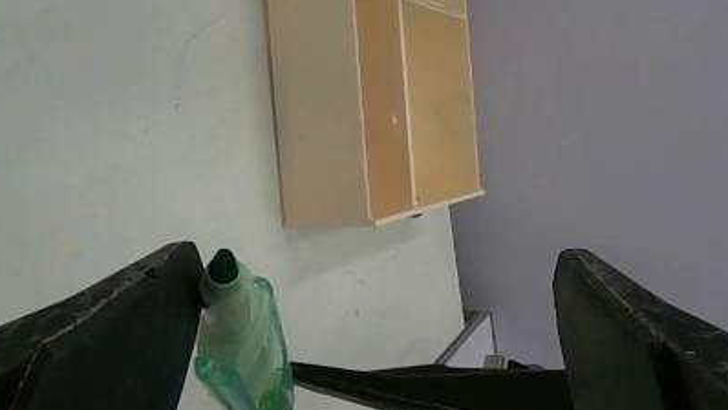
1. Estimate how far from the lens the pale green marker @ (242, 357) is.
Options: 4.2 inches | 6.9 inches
6.9 inches
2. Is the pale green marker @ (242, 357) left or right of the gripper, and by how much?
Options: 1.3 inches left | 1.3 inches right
1.3 inches left
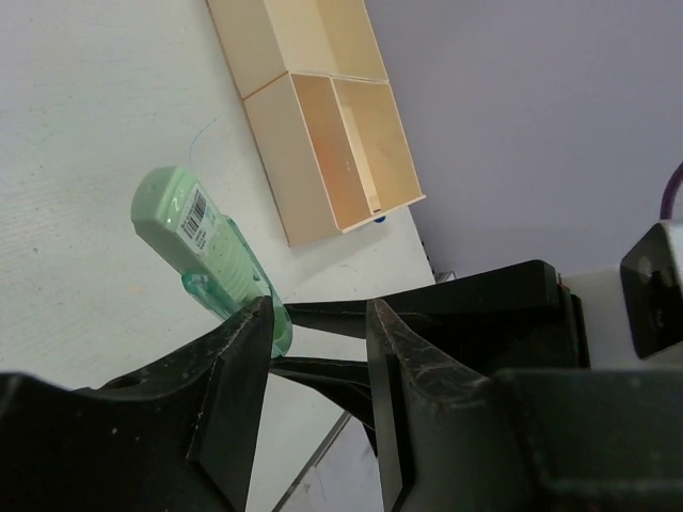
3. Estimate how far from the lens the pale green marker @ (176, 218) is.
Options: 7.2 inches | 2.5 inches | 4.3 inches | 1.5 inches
4.3 inches
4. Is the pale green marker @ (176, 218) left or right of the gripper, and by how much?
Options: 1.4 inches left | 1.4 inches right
1.4 inches left
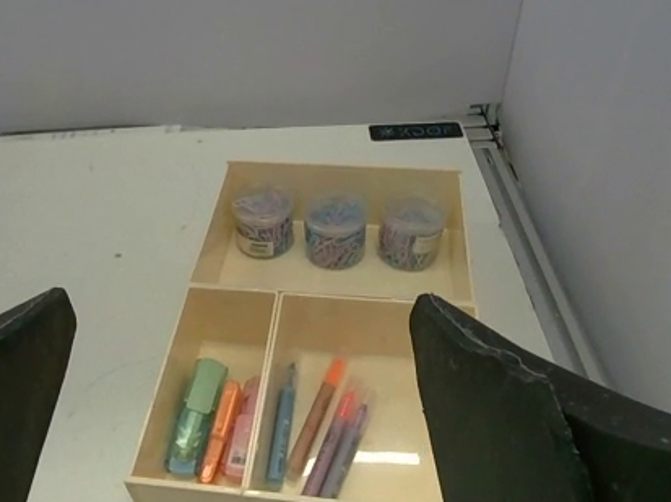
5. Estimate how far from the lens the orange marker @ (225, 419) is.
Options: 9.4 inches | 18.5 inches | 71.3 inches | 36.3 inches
18.5 inches
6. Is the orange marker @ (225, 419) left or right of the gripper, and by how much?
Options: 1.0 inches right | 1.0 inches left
1.0 inches left
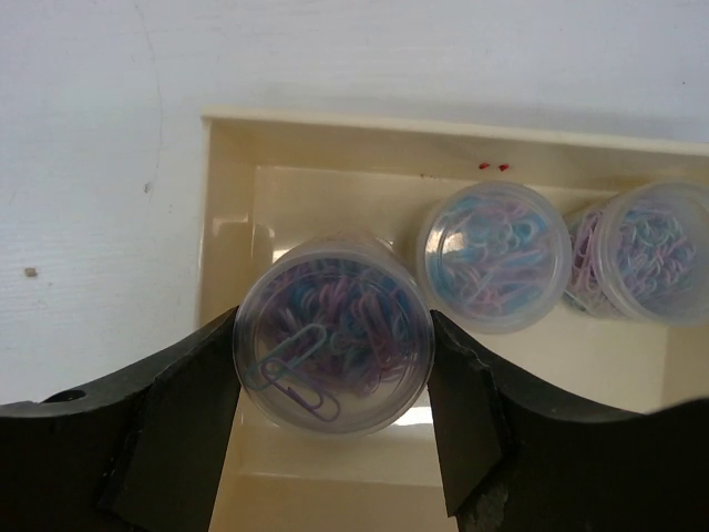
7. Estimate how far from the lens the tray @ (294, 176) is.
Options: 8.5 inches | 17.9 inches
8.5 inches
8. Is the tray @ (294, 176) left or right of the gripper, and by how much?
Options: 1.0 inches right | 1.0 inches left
1.0 inches left
